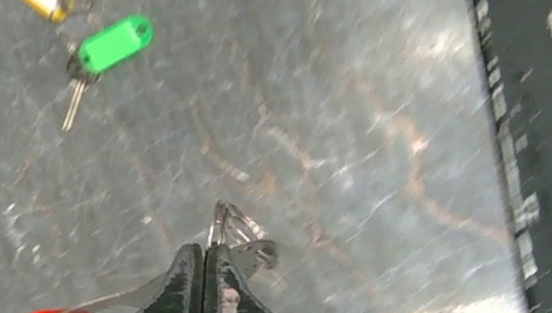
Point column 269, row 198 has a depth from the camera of thirty-six centimetres.
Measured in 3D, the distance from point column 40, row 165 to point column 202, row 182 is ten centimetres.
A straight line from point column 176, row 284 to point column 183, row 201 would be twenty-five centimetres long.
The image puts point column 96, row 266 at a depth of thirty-six centimetres.
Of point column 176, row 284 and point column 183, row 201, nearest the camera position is point column 176, row 284.
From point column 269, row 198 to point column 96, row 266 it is twelve centimetres.
